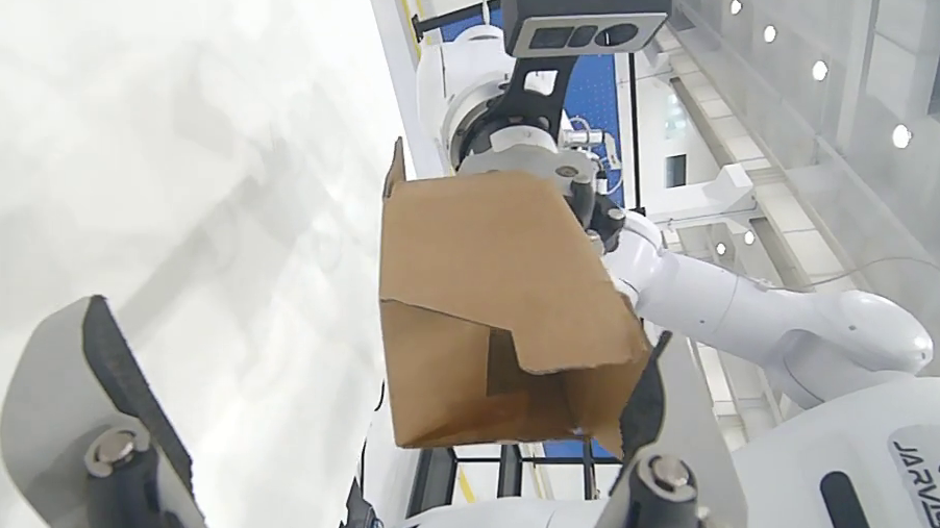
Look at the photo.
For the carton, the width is 8.4 centimetres.
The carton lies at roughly 16.7 centimetres from the camera.
